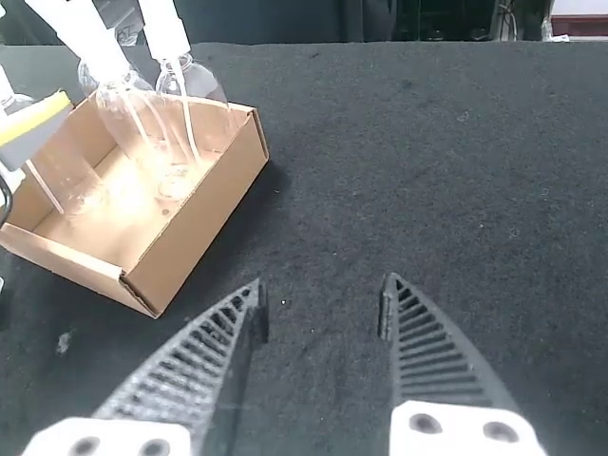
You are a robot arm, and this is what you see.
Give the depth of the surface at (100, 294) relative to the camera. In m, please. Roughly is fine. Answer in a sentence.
Along the camera's viewing axis, the surface at (100, 294) is 0.28 meters out.
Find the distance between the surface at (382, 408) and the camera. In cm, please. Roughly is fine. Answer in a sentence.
In camera coordinates, the surface at (382, 408) has a depth of 21 centimeters.
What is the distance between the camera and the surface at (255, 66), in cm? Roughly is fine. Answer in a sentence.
Measured from the camera, the surface at (255, 66) is 40 centimeters away.
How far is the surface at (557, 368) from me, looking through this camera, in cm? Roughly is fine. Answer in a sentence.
Relative to the camera, the surface at (557, 368) sits at a depth of 21 centimeters.
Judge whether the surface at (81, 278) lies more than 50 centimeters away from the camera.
No.
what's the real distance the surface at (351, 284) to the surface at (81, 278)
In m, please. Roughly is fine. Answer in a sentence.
The distance from the surface at (351, 284) to the surface at (81, 278) is 0.17 meters.
